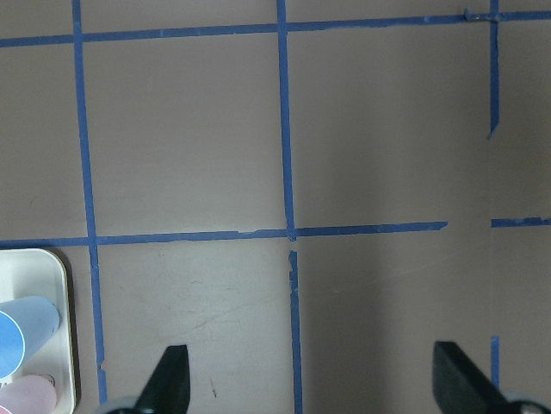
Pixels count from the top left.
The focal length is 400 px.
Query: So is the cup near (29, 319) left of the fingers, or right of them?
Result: left
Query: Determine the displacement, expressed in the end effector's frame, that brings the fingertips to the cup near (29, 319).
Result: left by 28.0 cm; down by 9.1 cm; forward by 25.5 cm
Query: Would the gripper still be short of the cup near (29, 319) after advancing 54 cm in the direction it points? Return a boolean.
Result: false
